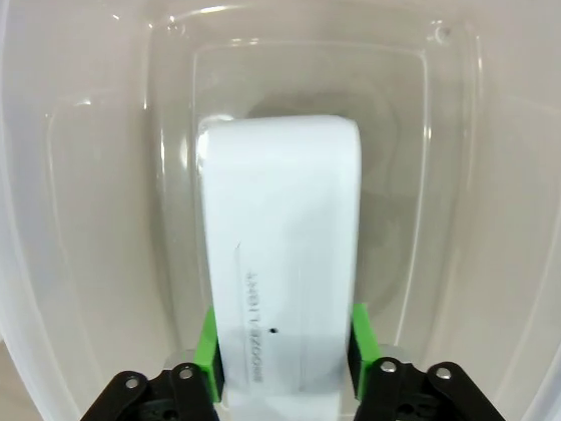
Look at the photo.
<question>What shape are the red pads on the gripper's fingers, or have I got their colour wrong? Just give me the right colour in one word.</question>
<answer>Green</answer>
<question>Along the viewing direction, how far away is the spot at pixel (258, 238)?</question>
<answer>4.0 inches</answer>
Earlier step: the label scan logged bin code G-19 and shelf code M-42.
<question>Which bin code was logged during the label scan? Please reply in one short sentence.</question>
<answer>The bin code logged was G-19.</answer>
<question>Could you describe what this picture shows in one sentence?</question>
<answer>A gripper with black arms and green fingertips is holding a smooth white object with rounded corners over a translucent container.</answer>
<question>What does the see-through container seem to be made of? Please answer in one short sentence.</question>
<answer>It seems to be made of plastic.</answer>
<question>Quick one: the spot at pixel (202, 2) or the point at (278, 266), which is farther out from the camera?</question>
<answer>the spot at pixel (202, 2)</answer>
